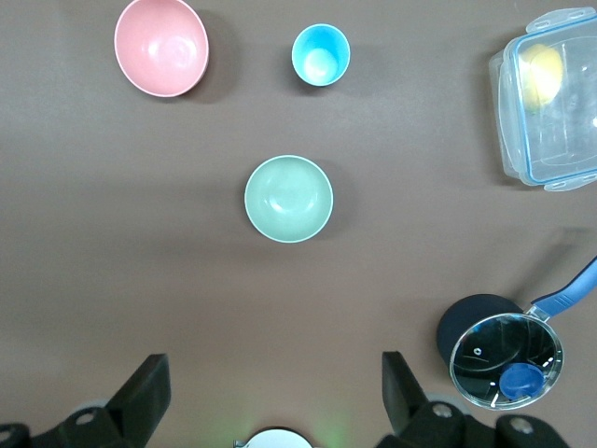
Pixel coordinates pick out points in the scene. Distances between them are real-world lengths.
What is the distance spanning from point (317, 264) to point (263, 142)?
225 millimetres

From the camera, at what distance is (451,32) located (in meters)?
0.529

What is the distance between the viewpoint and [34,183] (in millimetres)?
624

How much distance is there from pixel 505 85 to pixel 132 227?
2.081 ft

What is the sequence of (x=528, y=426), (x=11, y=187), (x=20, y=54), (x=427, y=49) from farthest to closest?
(x=11, y=187) → (x=20, y=54) → (x=427, y=49) → (x=528, y=426)

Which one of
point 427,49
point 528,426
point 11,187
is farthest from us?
point 11,187

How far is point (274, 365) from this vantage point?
26.57 inches

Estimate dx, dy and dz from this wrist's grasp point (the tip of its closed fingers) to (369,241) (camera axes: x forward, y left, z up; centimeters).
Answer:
(44.9, -12.8, 3.3)

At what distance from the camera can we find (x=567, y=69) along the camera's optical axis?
1.687 ft

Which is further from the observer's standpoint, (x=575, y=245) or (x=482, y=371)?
(x=575, y=245)

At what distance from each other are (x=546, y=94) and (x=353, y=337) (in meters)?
0.490

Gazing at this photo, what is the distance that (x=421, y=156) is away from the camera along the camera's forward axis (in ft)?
1.886

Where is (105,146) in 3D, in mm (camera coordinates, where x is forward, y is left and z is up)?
(601, 327, 133)

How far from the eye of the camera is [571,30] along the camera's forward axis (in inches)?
19.69

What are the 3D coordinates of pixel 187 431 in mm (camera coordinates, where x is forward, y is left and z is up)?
(724, 230, -417)

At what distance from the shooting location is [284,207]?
59.4 centimetres

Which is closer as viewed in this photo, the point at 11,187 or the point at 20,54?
the point at 20,54

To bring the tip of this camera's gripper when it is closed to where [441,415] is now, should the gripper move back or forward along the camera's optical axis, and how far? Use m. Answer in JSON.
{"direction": "back", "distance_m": 0.063}

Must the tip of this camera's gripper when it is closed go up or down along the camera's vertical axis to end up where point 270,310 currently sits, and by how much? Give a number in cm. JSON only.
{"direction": "down", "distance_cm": 9.3}

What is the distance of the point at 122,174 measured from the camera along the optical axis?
2.001 feet

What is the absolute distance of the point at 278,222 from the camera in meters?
0.590

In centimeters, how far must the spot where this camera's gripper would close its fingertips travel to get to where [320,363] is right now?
54.3

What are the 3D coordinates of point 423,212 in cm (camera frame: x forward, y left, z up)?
(59.5, -20.3, 2.2)

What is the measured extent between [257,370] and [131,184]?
0.406 m

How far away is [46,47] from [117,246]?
13.31 inches

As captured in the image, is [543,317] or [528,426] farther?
[543,317]

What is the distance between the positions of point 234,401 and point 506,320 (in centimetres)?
50.7
